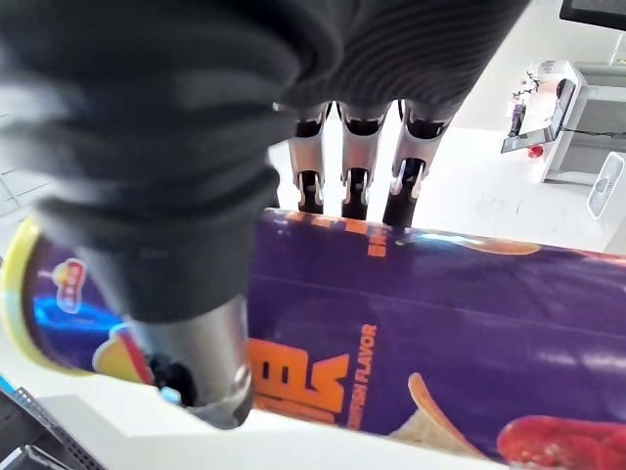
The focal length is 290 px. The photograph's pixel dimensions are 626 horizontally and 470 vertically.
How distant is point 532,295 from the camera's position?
89 millimetres

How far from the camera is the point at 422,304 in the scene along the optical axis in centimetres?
9.0

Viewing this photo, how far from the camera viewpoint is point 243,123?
1.96 inches

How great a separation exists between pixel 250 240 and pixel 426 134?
0.084 meters

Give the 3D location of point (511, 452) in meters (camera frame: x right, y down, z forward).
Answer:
(0.060, 0.060, 0.085)

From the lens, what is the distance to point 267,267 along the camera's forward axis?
98 mm

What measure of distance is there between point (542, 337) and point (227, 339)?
87 millimetres

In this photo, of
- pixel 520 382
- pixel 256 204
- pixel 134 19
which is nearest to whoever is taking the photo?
pixel 134 19

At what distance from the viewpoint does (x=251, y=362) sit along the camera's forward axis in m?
0.094

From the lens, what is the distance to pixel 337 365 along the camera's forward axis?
0.294 feet

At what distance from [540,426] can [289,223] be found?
3.79 inches

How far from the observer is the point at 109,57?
0.121 ft

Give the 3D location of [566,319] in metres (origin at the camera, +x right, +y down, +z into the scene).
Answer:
(0.076, 0.021, 0.085)

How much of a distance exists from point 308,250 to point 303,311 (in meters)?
0.021

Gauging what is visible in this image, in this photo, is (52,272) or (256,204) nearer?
(256,204)

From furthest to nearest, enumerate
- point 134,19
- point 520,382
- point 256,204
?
1. point 520,382
2. point 256,204
3. point 134,19

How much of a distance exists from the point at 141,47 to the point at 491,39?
0.066 m

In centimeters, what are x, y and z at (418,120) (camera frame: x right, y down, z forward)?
(4.0, -4.5, 10.5)

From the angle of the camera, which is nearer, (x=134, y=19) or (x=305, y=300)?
(x=134, y=19)

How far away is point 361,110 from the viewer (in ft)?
0.348

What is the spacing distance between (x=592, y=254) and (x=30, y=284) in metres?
0.191

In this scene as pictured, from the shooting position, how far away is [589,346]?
8.1cm

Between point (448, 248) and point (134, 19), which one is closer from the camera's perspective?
point (134, 19)
